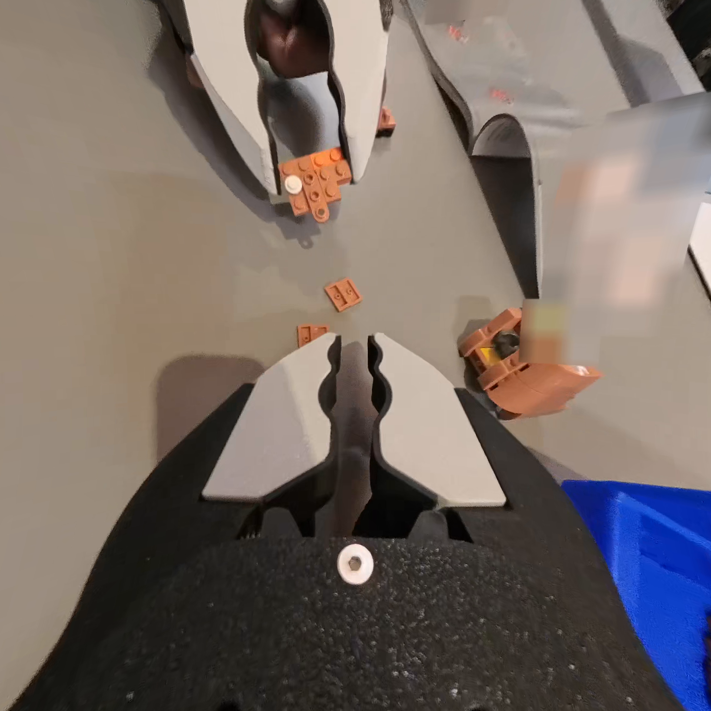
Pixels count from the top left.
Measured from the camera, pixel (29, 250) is 0.136 m away.
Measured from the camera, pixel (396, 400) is 0.090 m away.
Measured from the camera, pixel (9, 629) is 0.101 m away.
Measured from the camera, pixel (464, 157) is 0.239 m away.
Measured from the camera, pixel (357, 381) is 0.161 m away.
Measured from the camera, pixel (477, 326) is 0.194 m away.
